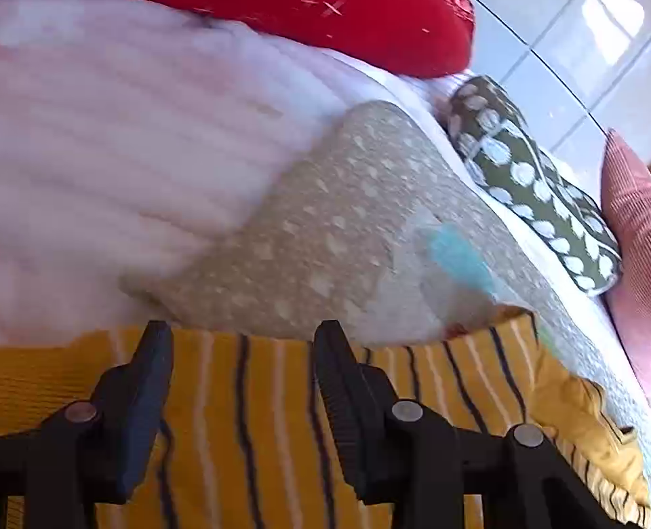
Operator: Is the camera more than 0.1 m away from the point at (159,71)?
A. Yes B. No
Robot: A
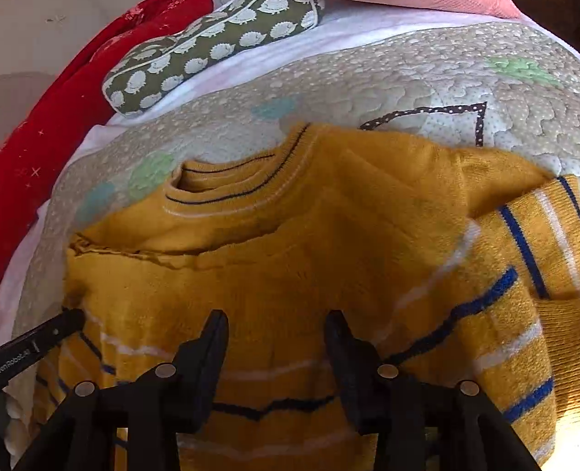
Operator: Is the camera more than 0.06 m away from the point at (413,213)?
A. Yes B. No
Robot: A
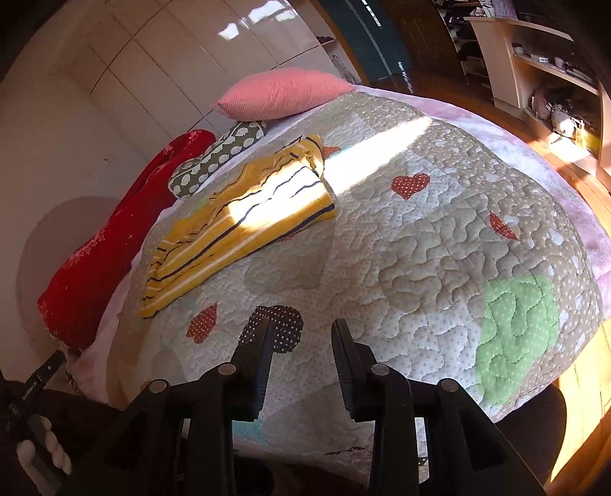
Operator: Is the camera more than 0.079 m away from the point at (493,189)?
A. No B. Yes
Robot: B
